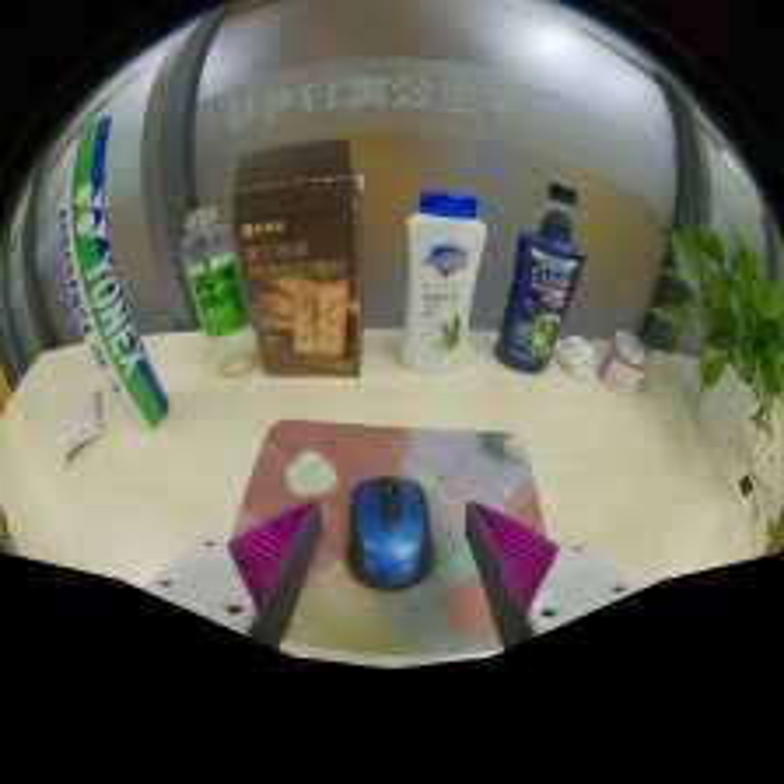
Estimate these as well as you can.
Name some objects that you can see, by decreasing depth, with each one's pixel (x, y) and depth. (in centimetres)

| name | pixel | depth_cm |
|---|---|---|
| small white packet | [575, 355] | 36.4 |
| small white jar | [628, 358] | 31.4 |
| dark blue shampoo bottle | [547, 267] | 27.4 |
| colorful mouse pad | [299, 460] | 26.4 |
| white body wash bottle | [446, 243] | 26.0 |
| clear plastic bottle | [208, 250] | 24.6 |
| brown snack box | [295, 208] | 22.3 |
| blue computer mouse | [390, 523] | 18.8 |

